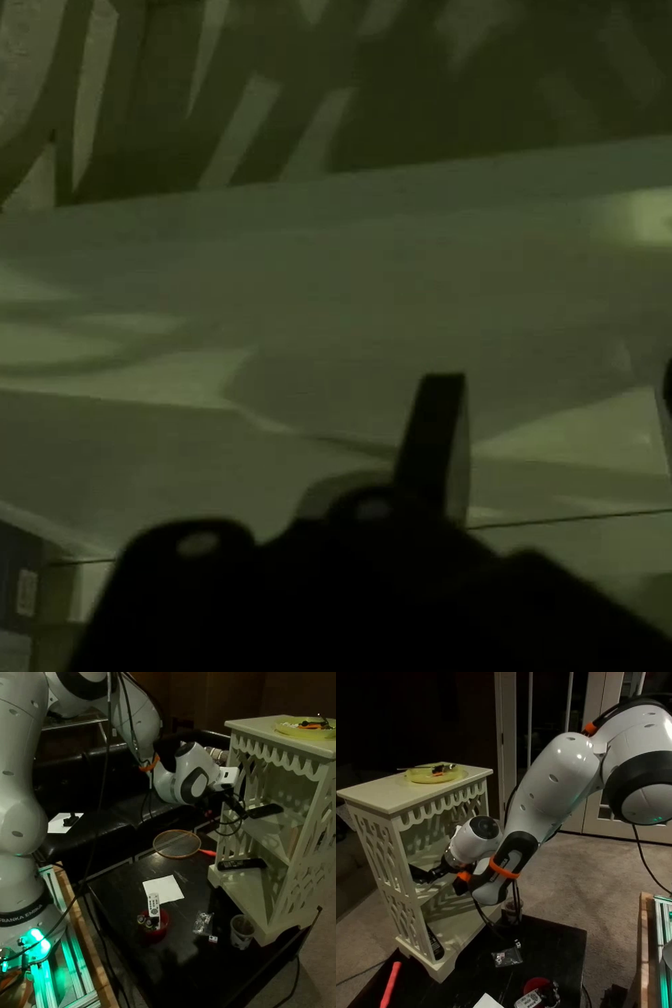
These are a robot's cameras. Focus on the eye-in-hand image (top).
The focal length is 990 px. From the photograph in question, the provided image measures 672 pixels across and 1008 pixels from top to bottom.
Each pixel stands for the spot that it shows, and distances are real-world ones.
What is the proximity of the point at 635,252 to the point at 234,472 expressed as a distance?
0.562 feet

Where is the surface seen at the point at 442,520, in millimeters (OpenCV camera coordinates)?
(12, 21, 115)

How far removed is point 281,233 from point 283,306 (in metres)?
0.030

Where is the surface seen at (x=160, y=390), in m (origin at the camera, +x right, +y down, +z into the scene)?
(-0.043, 0.013, 0.265)

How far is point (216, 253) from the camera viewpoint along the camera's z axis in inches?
7.87

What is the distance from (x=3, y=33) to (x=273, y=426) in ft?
0.838

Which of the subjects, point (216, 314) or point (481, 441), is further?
point (481, 441)

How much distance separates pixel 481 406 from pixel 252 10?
361mm

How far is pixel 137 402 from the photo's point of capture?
273 millimetres

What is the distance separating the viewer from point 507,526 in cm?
37.8

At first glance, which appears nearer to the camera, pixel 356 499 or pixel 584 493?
pixel 356 499

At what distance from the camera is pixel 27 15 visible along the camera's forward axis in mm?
469

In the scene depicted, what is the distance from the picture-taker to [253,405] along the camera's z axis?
271 mm

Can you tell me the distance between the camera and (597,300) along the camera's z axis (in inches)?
8.23

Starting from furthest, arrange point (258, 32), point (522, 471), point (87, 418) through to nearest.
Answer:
point (258, 32), point (522, 471), point (87, 418)

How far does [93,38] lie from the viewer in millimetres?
520

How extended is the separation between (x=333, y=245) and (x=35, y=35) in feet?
1.083

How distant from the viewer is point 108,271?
0.209 metres

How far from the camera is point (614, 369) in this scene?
9.57 inches

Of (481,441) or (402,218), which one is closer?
(402,218)

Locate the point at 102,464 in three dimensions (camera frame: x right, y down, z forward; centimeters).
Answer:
(-6.7, 3.8, 32.0)

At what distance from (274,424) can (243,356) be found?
0.046 meters

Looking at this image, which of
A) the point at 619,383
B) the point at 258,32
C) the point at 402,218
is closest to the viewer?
the point at 402,218
